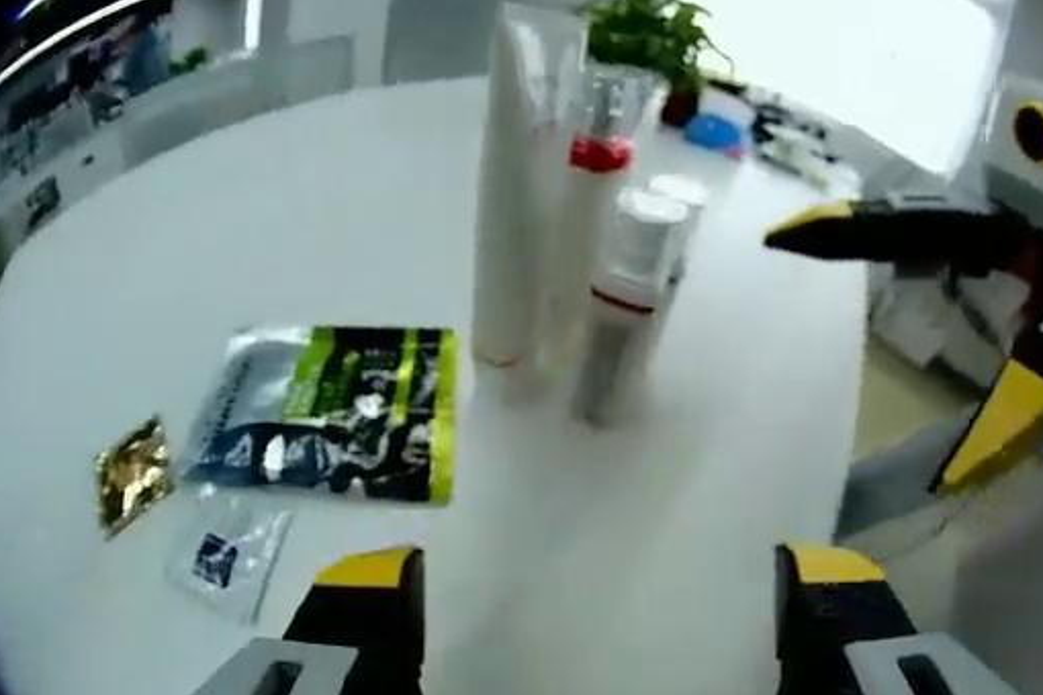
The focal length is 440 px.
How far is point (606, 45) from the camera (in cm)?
74.0
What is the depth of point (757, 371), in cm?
29.3
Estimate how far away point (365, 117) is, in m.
0.611
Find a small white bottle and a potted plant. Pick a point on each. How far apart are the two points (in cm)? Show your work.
Small white bottle: at (628, 287), depth: about 16.8 cm
Potted plant: at (647, 27), depth: about 73.3 cm
Difference across the image: about 72.3 cm
Depth difference = 73.3 - 16.8 = 56.5 cm
Distance = sqrt(difference across the image^2 + depth difference^2) = sqrt(72.3^2 + 56.5^2) = 91.8 cm
